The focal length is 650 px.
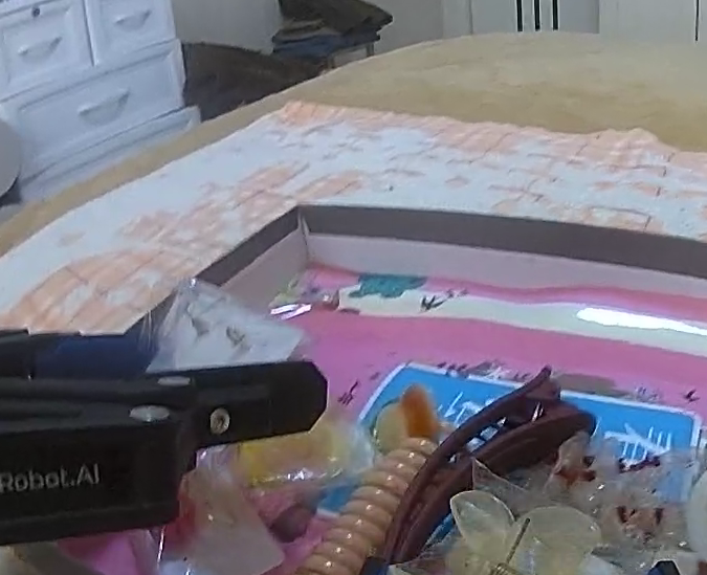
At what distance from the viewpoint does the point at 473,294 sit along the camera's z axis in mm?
305

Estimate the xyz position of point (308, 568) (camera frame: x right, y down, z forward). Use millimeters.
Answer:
(-15, 75, 165)

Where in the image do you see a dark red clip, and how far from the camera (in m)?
(495, 427), 0.184 m

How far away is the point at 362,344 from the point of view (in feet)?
0.937

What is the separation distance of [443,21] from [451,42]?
7.012ft

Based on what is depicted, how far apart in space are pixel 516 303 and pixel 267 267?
13.0 cm

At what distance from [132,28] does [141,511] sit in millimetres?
1651

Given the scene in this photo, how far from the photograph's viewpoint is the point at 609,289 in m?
0.278

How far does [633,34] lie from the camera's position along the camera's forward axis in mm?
2294

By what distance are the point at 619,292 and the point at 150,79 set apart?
1.550 metres

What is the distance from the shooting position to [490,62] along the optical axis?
1.054 meters

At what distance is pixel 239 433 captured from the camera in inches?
5.70

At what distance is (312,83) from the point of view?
1.054 metres

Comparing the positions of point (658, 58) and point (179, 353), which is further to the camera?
point (658, 58)

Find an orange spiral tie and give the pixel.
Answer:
(370, 516)

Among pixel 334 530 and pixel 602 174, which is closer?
pixel 334 530

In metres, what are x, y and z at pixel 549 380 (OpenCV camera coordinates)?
(0.061, 0.029, 0.193)

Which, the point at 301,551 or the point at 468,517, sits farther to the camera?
the point at 301,551

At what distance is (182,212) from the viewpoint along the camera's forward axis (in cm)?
50.4
